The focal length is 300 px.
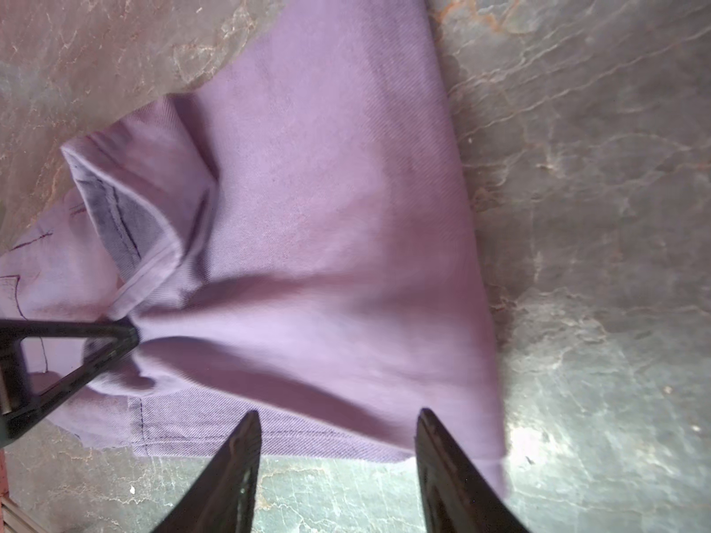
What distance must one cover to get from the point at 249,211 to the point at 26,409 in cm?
16.5

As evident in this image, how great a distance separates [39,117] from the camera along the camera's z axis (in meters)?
0.337

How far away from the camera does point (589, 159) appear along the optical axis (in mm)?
128

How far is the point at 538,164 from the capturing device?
135mm

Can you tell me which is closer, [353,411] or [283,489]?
[353,411]

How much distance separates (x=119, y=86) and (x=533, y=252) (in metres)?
0.358

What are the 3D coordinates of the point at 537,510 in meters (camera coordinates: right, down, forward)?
(0.083, 0.105, 0.146)

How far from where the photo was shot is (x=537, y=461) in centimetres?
14.4

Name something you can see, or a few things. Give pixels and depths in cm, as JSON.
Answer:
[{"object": "trousers", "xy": [329, 231], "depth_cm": 14.9}]

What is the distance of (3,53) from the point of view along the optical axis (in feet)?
1.220

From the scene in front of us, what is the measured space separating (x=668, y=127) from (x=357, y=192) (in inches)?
4.68

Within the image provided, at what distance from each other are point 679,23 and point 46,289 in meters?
0.510

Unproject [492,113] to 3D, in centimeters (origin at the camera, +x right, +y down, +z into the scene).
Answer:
(6.2, -6.5, 14.0)

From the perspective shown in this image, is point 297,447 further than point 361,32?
Yes

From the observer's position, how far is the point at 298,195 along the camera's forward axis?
154 millimetres

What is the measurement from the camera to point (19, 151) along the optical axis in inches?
14.55

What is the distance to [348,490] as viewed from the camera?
188mm

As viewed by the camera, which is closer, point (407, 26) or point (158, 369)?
point (407, 26)
